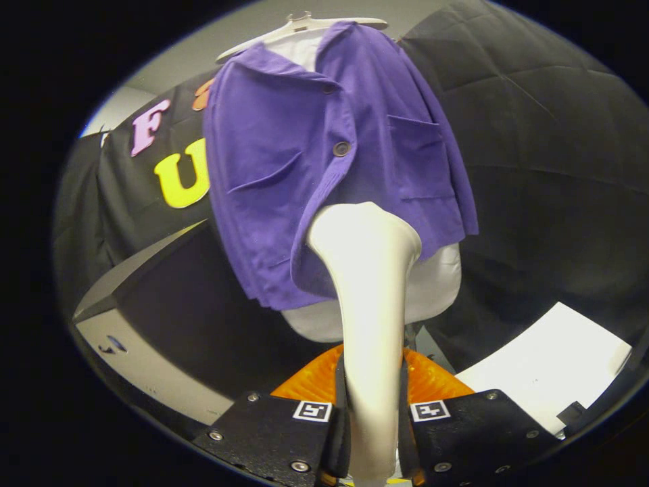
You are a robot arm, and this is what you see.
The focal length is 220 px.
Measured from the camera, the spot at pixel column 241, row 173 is 11.9 in away.
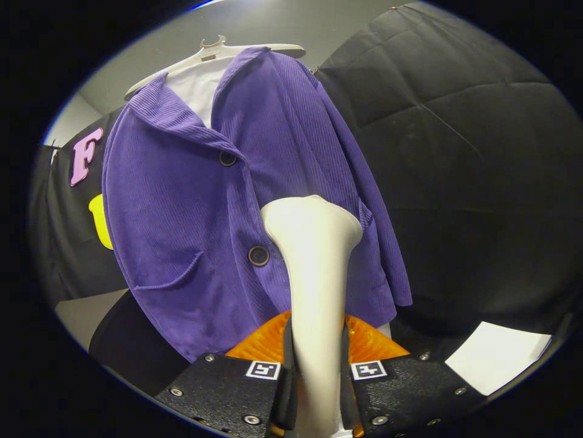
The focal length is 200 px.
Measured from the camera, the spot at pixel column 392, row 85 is 18.6 in away.
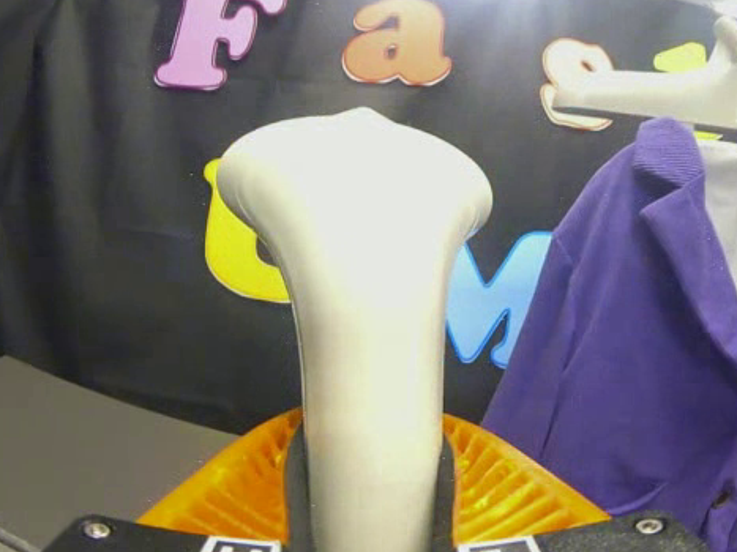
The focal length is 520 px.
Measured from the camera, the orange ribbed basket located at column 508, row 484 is 4.1 in away.
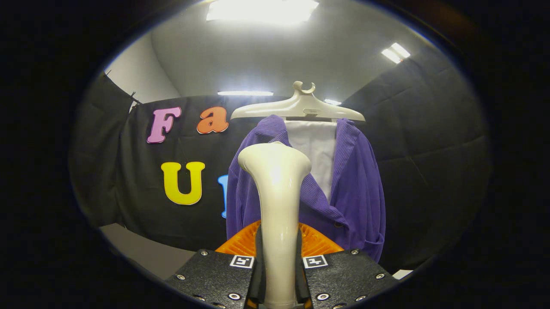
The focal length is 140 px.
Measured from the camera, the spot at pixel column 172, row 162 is 27.9 in away.
